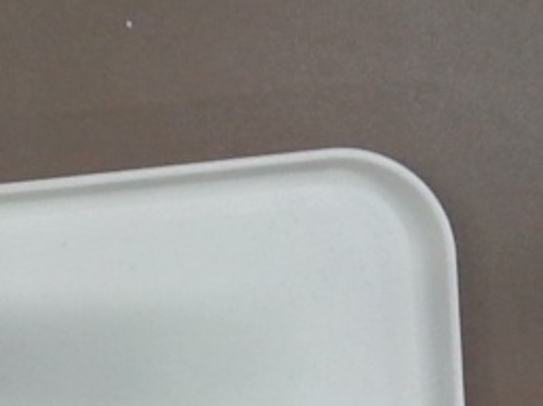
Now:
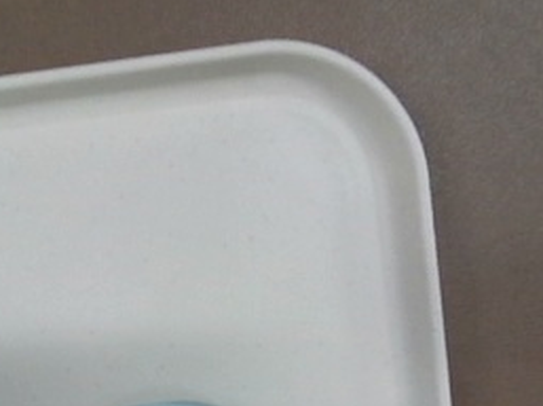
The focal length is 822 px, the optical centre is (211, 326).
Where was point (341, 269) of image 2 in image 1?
[383, 322]
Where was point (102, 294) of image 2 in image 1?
[196, 336]
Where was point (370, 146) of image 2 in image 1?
[411, 228]
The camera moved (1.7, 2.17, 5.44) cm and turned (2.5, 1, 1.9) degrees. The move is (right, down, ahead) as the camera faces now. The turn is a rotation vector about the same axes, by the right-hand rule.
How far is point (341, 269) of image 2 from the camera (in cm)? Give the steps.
In image 1: (383, 322)
Lens distortion: small
Without the rotation = (383, 322) rotated by (-2.5, -1, -1.9) degrees = (369, 352)
Shift in y = 352 - 269 = 83 px
Pixels from centre = 352 - 326 = 26 px
Depth = (focal length × move down - pixels from centre × move ahead) / shift = (822 × 2.17 - 26 × 5.44) / 83 = (1783.74 - 141.44) / 83 = 1642.3 / 83 = 19.8 cm
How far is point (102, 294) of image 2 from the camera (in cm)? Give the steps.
In image 1: (196, 336)
Lens distortion: small
Without the rotation = (196, 336) rotated by (-2.5, -1, -1.9) degrees = (183, 373)
Shift in x = 183 - 102 = 81 px
Pixels from centre = 183 - 211 = -28 px
Depth = (focal length × move right - pixels from centre × move ahead) / shift = (822 × 1.7 - (-28) × 5.44) / 81 = (1397.4 - (-152.32)) / 81 = 1549.72 / 81 = 19.1 cm
